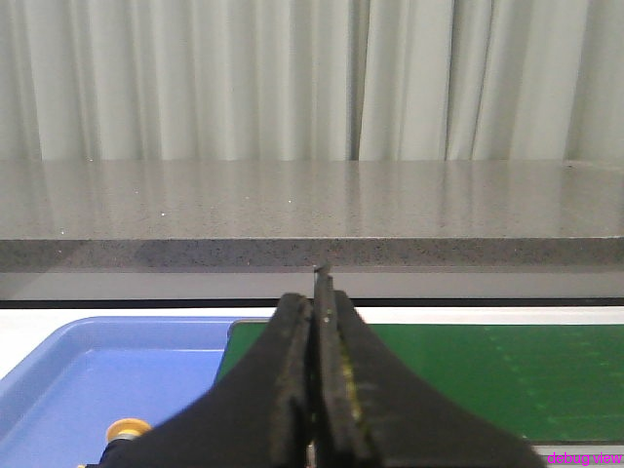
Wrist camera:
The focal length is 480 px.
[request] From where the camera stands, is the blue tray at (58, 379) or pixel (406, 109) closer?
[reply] blue tray at (58, 379)
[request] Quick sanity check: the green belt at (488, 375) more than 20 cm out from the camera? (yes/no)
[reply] Yes.
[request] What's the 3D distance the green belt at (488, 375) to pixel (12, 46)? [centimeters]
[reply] 120.7
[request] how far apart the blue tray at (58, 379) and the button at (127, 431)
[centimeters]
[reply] 15.7
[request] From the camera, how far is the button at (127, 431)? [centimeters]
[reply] 35.5
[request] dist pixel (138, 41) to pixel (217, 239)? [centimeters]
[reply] 72.5
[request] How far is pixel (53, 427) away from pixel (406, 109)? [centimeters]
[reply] 97.8
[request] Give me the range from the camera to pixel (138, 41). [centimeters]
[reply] 111.0
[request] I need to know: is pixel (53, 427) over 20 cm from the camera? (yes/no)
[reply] Yes.
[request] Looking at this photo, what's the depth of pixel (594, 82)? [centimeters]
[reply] 115.5
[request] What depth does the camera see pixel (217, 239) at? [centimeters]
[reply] 59.7
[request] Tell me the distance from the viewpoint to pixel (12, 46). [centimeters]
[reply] 109.7
